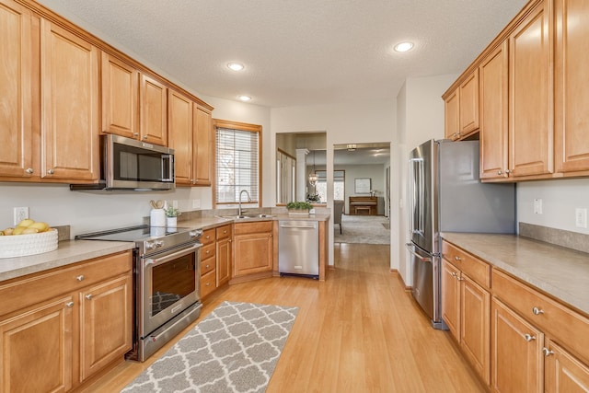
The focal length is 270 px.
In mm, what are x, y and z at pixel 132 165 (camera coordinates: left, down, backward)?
(1373, -264, -2268)

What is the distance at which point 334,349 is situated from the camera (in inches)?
84.4

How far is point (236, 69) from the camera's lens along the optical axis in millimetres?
3129

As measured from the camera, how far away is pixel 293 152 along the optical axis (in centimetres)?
629

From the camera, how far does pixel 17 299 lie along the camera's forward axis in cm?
127

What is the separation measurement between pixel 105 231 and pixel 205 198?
1619mm

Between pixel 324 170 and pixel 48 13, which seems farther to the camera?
pixel 324 170

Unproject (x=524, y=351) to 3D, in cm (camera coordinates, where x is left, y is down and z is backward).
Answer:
(-104, 70, -122)

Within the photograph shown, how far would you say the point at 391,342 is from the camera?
223 centimetres

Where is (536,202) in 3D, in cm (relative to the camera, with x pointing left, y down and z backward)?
(-182, 4, -202)

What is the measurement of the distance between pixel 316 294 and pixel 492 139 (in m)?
2.39

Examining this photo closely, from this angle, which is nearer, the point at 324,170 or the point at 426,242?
the point at 426,242

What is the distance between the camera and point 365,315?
2.73 m

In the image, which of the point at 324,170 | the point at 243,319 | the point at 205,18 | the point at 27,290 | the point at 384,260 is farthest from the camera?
the point at 324,170

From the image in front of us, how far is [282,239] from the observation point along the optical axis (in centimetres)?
387

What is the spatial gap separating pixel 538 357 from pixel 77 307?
2341 millimetres

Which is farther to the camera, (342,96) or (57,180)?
(342,96)

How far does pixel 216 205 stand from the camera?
4.05 m

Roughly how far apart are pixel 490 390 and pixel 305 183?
18.1 feet

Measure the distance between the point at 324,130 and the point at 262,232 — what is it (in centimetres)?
195

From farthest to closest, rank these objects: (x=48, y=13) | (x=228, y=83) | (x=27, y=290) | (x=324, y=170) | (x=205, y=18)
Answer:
(x=324, y=170), (x=228, y=83), (x=205, y=18), (x=48, y=13), (x=27, y=290)

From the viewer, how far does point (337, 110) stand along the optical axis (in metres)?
4.36

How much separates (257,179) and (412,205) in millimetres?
2409
